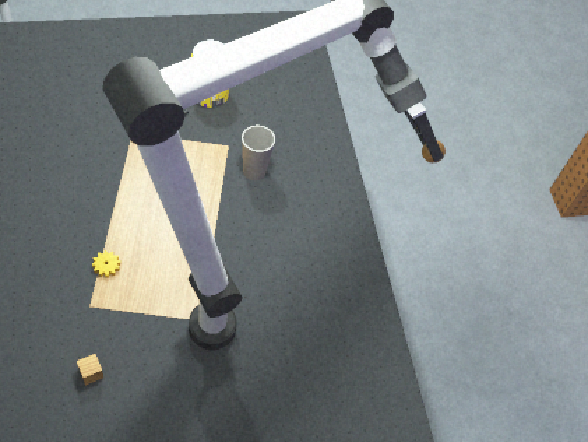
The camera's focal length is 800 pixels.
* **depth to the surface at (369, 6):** 3.8 feet.
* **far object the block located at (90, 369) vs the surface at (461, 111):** The surface at (461, 111).
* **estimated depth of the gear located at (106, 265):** 5.0 feet.
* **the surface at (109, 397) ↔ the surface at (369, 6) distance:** 2.6 feet.
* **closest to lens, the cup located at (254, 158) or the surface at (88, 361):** The surface at (88, 361).
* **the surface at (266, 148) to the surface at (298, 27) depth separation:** 2.0 feet.
